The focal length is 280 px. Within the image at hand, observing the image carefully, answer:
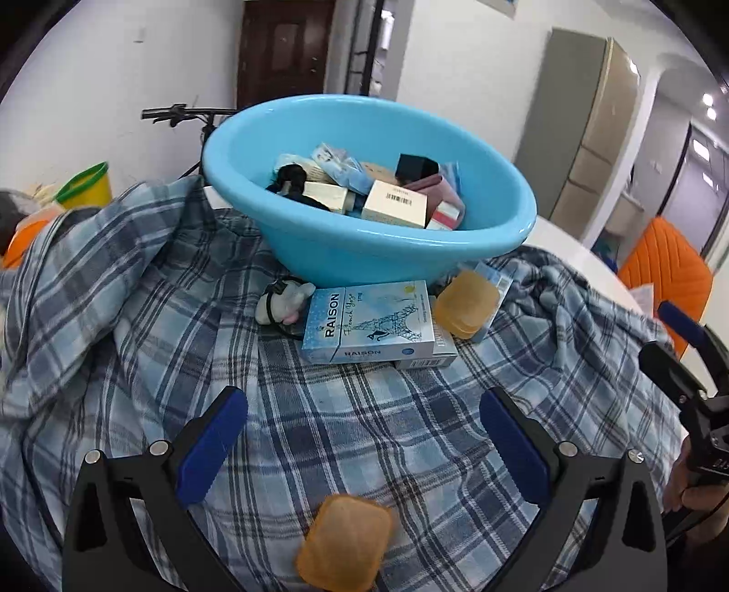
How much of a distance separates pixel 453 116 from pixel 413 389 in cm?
169.3

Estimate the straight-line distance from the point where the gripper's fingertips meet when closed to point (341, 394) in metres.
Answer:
0.065

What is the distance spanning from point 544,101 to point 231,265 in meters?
2.020

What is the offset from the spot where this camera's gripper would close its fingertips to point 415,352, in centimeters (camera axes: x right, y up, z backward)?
(3.5, 0.5, -5.3)

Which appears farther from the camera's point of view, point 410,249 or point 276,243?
point 276,243

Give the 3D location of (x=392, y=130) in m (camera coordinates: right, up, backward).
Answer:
(0.039, 0.237, -0.319)

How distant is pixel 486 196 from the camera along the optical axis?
0.266 metres

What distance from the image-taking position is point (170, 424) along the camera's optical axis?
137 millimetres

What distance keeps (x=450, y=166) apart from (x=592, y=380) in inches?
11.39

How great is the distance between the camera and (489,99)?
4.029ft

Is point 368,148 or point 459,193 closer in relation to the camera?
point 459,193

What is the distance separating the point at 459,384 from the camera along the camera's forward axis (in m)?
0.205

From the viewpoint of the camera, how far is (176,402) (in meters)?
0.149

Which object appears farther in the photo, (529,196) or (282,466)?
(529,196)

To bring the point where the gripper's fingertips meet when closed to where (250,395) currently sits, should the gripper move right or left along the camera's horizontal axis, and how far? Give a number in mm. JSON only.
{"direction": "left", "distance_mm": 72}

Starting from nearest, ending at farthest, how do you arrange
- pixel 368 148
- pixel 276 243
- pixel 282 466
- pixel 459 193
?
pixel 282 466 < pixel 276 243 < pixel 459 193 < pixel 368 148

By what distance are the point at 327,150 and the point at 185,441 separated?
0.304m

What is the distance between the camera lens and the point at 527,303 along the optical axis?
26.6cm

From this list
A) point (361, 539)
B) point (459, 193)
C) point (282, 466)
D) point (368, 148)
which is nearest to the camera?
point (361, 539)

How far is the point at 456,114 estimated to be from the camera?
1.294 meters

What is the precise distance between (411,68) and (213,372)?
1612mm

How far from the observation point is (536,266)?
299 millimetres

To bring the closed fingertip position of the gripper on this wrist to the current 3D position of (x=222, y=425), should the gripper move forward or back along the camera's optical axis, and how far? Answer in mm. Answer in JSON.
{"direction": "back", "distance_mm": 47}

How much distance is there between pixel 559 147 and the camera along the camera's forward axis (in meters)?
1.186

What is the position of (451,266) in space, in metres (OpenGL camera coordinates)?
(0.067, 0.031, -0.207)

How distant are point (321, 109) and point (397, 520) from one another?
41.0 centimetres

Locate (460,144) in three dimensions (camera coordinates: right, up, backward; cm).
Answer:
(12.0, 20.2, -28.9)
